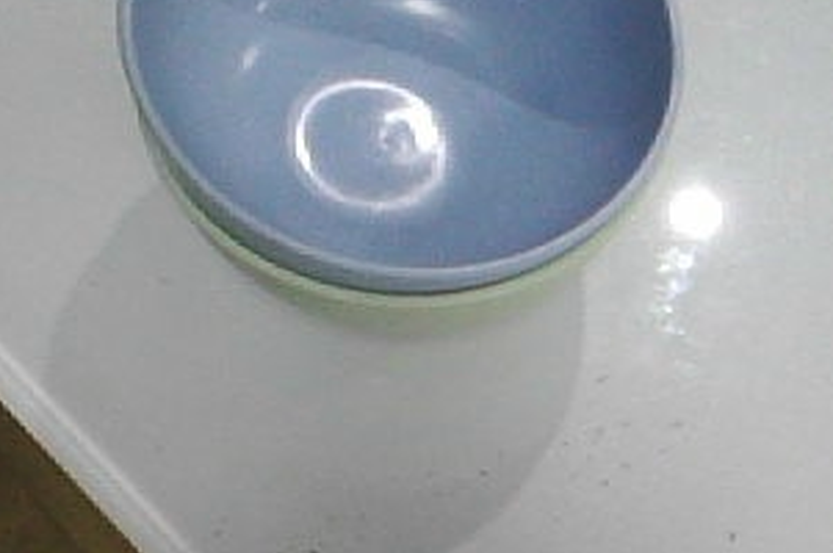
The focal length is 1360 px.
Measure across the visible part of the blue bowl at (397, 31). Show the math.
True size ≈ 13.4 cm
Edges: (123, 49), (673, 49)
Size in pixels = 673 - 123 = 550 px
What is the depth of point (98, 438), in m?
0.355
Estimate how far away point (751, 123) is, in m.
0.406
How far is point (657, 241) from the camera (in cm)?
38.7
